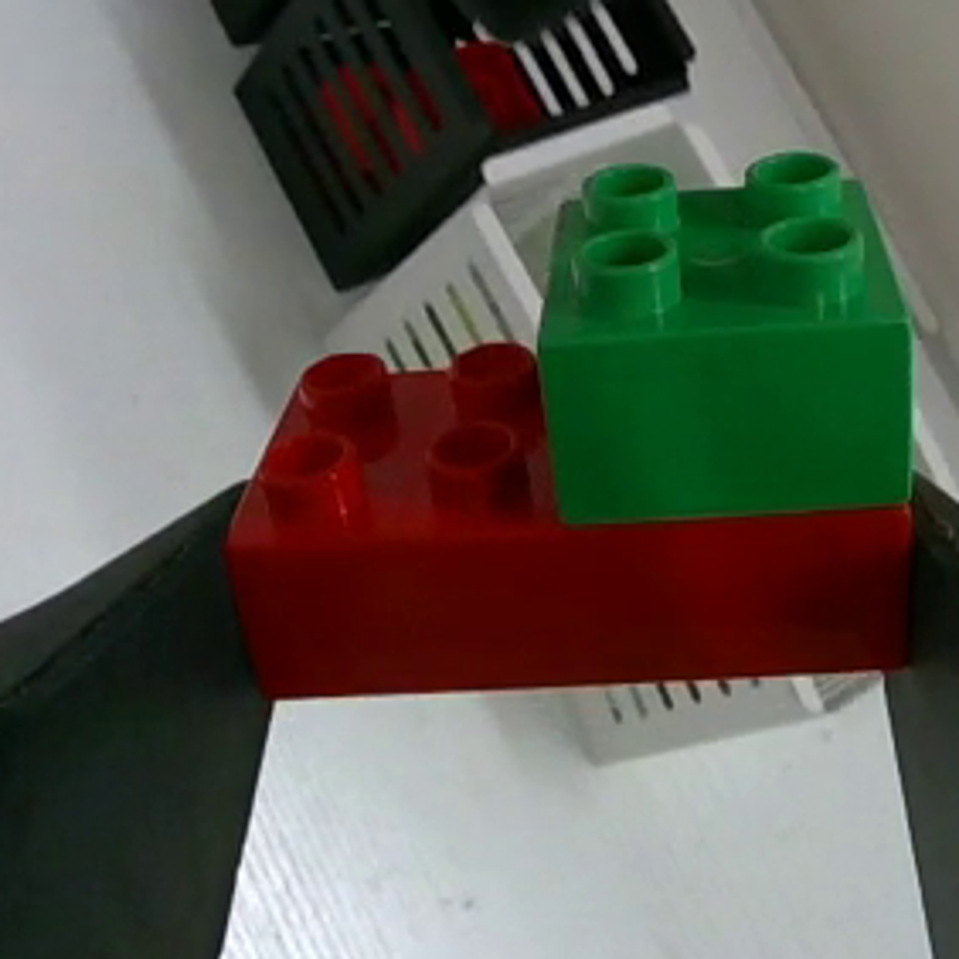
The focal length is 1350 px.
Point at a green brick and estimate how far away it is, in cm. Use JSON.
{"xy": [726, 328], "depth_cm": 11.3}
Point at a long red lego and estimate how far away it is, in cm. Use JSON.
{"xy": [406, 562], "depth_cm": 12.4}
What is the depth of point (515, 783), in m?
0.391
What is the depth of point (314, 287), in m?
0.415
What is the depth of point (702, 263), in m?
0.120
